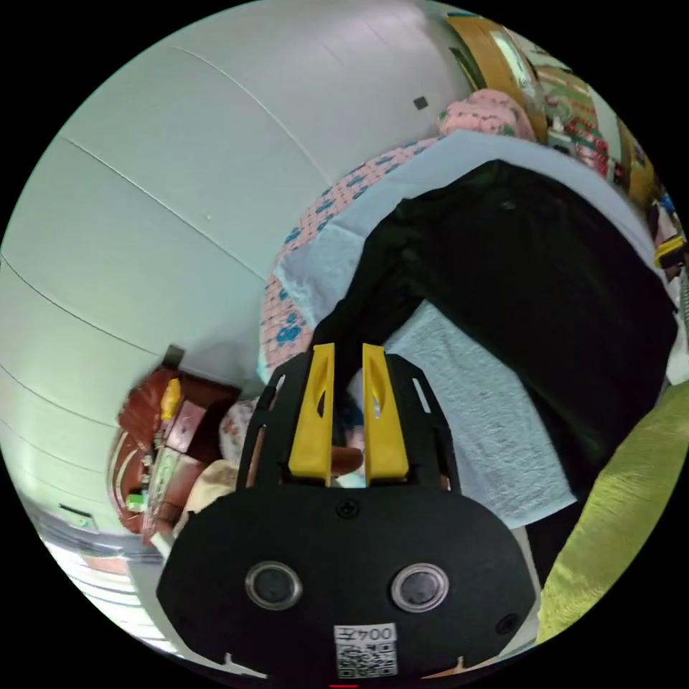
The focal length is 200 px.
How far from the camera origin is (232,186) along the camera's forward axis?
2.188ft

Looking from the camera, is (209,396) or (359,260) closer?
(359,260)

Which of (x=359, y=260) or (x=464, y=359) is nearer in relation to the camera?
(x=464, y=359)

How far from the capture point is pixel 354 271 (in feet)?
1.779

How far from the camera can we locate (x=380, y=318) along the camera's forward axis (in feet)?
1.518

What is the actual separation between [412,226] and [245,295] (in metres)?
0.953

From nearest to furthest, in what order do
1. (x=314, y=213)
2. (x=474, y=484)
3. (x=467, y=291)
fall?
(x=474, y=484) < (x=467, y=291) < (x=314, y=213)

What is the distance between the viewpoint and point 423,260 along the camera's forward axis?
451 millimetres

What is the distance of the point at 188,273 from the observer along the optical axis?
783mm

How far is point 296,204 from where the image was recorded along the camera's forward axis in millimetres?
912

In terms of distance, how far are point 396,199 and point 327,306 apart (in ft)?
1.604

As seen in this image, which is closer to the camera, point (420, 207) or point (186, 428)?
point (420, 207)

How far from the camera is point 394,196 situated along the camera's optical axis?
0.621m

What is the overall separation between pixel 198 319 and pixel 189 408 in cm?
50.3

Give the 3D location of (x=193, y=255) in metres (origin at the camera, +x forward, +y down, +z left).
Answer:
(0.750, -0.464, 0.750)

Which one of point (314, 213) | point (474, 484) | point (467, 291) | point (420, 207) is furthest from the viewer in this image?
point (314, 213)

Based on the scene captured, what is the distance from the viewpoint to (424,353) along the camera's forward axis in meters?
0.400

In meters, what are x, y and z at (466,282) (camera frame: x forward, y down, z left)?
(0.383, -0.149, -0.257)

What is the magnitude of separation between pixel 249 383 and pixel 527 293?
5.407 ft

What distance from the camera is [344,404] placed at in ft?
1.458

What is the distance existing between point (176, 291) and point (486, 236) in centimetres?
128.5

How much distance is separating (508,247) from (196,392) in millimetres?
1520

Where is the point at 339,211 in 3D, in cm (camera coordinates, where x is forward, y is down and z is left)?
(77.8, -61.8, 3.8)
